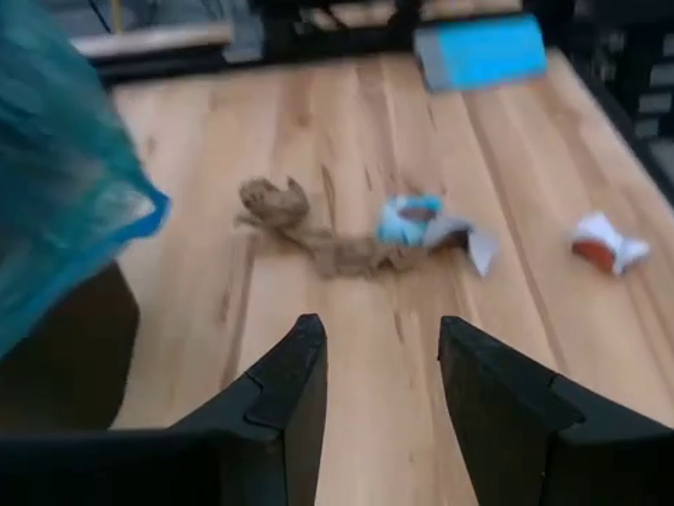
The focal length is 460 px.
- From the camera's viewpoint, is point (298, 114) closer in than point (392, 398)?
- no
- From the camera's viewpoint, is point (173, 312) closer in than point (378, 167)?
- yes
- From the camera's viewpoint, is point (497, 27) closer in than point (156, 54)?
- yes
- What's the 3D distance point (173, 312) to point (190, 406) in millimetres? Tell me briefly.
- Straight-line distance, point (173, 312) to point (190, 406): 86 mm.
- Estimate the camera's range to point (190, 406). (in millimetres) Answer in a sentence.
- The estimated depth of point (190, 406) from the camera is 311 mm.
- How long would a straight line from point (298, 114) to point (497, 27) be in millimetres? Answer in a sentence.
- Point (298, 114) and point (497, 27) are 281 mm apart.
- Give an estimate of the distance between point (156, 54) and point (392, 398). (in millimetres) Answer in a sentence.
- A string stretched from point (156, 54) to point (392, 398) would measure 605 mm.
